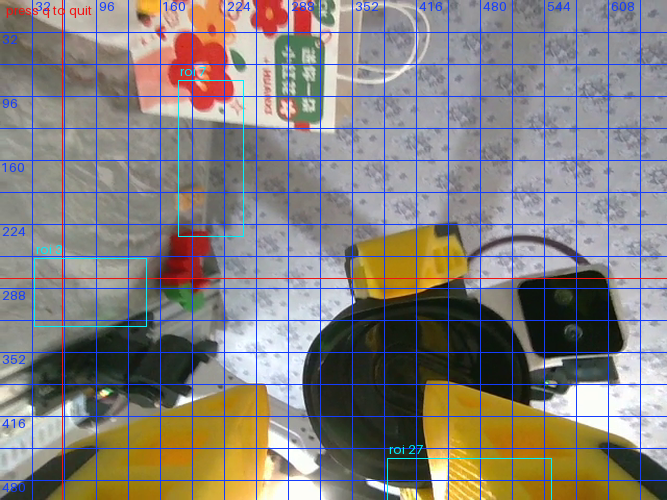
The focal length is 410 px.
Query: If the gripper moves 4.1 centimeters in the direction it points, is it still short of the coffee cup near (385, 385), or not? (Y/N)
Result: Y.
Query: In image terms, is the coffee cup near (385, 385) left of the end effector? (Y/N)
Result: N.
